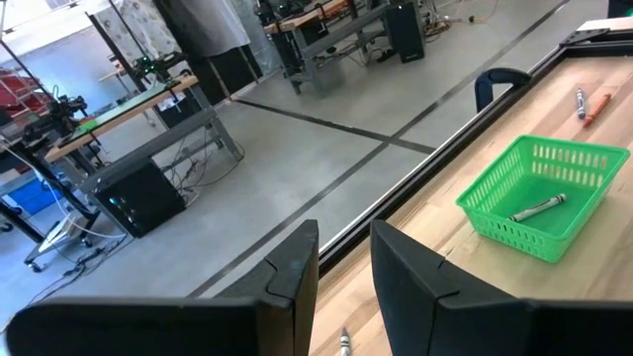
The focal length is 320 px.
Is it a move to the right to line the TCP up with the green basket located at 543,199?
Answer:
yes
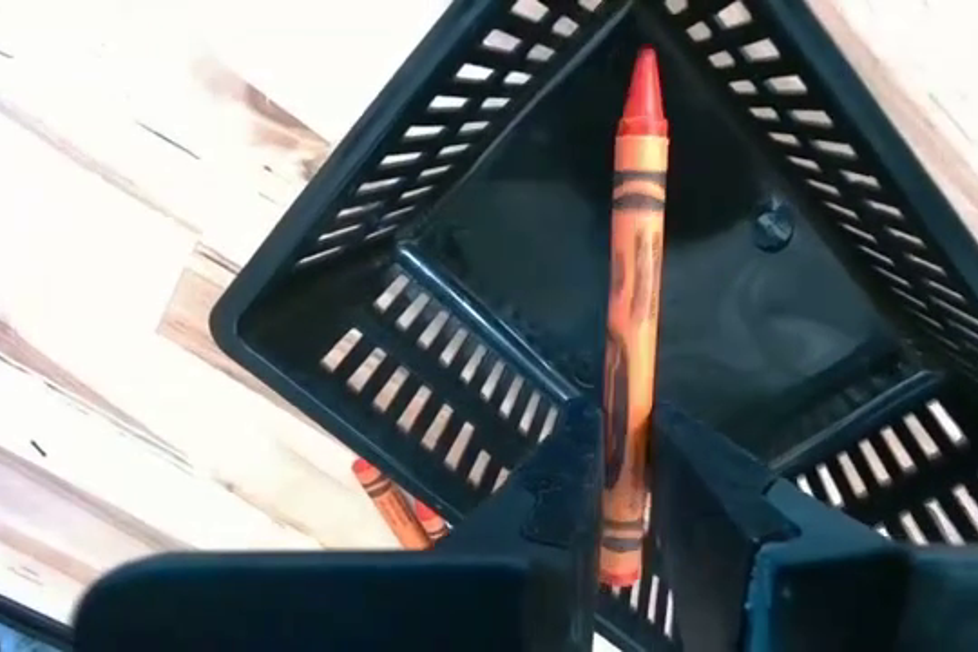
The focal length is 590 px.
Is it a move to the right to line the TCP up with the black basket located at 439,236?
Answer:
no
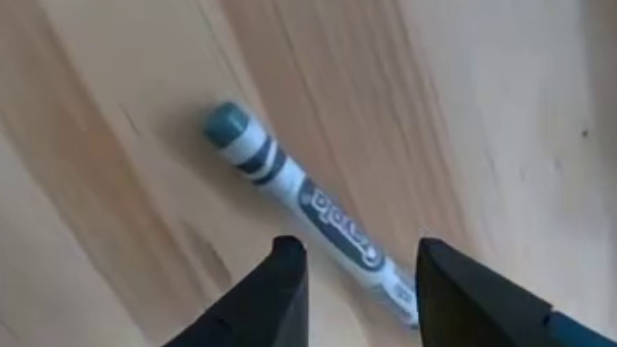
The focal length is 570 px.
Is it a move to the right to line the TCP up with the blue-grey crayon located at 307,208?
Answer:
no
